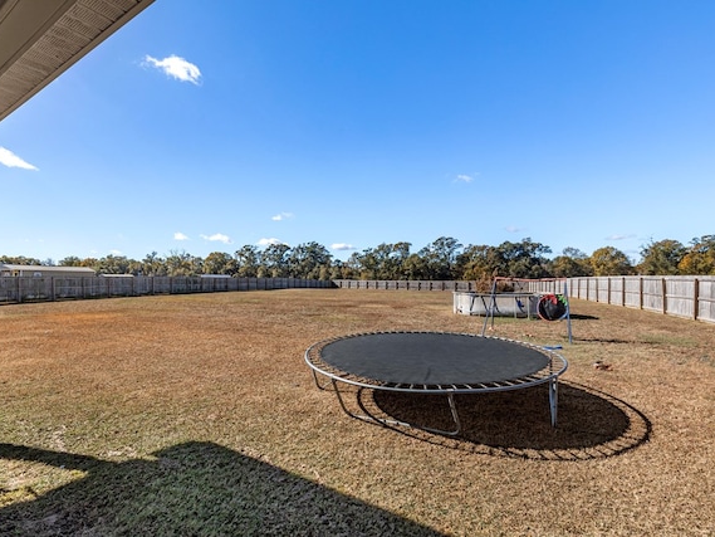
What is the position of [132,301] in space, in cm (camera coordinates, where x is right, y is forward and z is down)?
(-1127, 1738, 165)

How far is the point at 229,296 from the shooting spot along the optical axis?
74.0ft

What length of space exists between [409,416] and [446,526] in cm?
153

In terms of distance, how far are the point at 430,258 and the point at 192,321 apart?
39586 mm

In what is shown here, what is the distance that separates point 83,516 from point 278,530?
3.63ft

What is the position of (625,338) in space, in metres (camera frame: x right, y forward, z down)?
(5.95, 7.41, 1.57)

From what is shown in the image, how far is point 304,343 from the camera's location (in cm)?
679

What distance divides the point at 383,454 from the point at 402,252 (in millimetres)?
48742

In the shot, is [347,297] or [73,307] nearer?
[73,307]

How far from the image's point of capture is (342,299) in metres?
20.3

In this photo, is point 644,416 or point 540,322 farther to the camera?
point 540,322

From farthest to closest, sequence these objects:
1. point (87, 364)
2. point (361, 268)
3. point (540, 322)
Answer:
1. point (361, 268)
2. point (540, 322)
3. point (87, 364)

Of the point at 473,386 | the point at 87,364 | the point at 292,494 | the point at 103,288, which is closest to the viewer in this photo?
the point at 292,494

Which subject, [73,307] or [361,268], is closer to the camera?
[73,307]

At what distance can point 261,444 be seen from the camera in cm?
275

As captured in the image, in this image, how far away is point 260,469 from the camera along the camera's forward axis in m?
2.39

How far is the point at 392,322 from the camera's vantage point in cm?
1026

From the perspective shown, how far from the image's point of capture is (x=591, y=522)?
185cm

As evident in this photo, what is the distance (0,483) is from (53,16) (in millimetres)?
2719

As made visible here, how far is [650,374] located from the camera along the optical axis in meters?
4.72

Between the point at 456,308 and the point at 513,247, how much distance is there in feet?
129

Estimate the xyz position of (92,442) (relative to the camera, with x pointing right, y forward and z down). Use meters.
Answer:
(-2.12, 2.78, 1.39)

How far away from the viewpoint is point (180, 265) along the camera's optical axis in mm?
64796
